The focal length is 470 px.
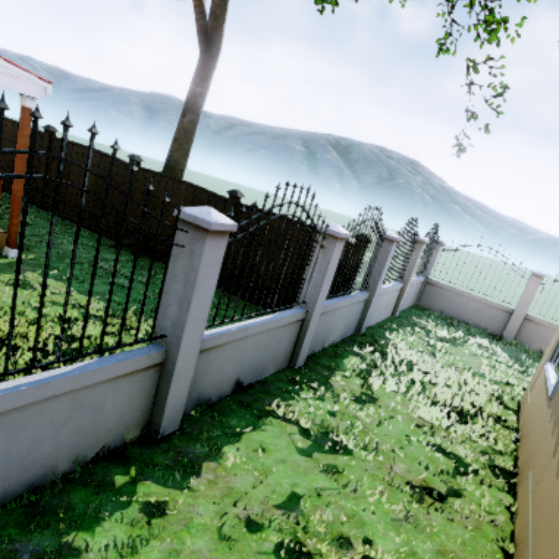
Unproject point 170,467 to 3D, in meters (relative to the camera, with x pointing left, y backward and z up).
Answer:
(1.05, -4.37, -1.83)

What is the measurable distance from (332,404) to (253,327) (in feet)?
5.95

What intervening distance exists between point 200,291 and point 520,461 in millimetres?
5294

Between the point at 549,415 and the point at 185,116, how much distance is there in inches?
391

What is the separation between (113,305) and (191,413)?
336cm

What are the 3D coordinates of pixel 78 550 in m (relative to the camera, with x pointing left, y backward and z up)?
(1.45, -3.19, -1.96)

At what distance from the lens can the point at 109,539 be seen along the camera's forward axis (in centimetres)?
336

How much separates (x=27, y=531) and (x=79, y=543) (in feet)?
1.26

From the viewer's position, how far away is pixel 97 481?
3903mm

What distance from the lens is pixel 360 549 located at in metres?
3.99

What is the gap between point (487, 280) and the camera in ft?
122

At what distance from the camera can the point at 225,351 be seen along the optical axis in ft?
18.4

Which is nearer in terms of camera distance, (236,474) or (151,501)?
(151,501)

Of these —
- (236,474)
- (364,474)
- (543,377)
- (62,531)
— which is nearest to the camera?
(62,531)

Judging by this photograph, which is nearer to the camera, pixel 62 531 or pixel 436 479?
pixel 62 531

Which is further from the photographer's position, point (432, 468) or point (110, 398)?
point (432, 468)

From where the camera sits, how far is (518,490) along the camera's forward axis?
5687mm

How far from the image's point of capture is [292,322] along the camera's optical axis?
717cm

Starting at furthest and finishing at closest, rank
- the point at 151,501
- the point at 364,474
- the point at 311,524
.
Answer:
the point at 364,474 > the point at 311,524 > the point at 151,501

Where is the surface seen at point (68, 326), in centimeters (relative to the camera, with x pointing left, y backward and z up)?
(294, -650, -68)

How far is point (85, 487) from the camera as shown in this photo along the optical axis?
150 inches

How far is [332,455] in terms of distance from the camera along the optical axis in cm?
539

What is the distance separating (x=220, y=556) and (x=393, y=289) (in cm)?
989
